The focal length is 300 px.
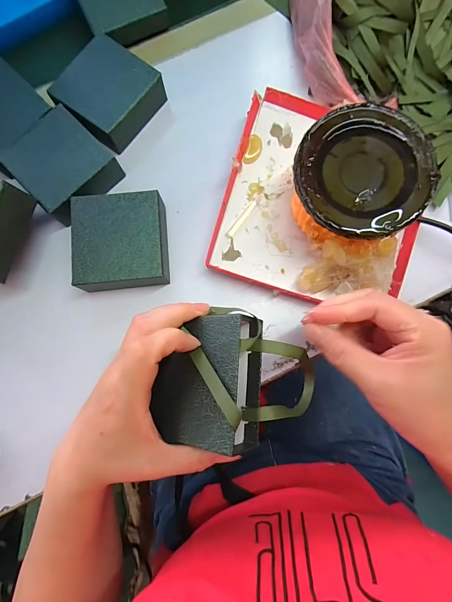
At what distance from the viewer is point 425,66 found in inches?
13.46

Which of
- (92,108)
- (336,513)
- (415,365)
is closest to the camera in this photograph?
(415,365)

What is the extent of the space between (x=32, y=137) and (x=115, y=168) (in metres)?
0.094

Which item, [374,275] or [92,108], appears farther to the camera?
[92,108]

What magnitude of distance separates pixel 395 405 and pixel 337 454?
0.249 m

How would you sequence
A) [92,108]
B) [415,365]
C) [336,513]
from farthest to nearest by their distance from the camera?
[92,108]
[336,513]
[415,365]

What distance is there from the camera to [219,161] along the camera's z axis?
0.365 m

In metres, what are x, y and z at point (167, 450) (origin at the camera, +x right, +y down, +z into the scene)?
(-0.040, 0.103, 0.207)

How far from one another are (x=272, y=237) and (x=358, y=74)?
0.660ft

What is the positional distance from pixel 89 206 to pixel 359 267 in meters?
0.271

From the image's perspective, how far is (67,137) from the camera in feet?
1.049

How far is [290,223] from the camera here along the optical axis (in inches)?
12.81

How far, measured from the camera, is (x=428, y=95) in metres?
0.342

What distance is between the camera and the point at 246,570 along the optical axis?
20.0 cm

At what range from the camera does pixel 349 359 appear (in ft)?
0.693

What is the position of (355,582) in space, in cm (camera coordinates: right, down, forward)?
(8.1, 17.6, 18.7)

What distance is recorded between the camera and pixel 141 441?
0.204m

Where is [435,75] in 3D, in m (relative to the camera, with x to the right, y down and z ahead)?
(0.236, -0.254, 0.339)

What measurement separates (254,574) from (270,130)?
1.283ft

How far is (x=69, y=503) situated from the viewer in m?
0.223

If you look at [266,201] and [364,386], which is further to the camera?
[266,201]

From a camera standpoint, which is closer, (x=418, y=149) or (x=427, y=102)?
(x=418, y=149)

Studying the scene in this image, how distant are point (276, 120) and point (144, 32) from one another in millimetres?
206
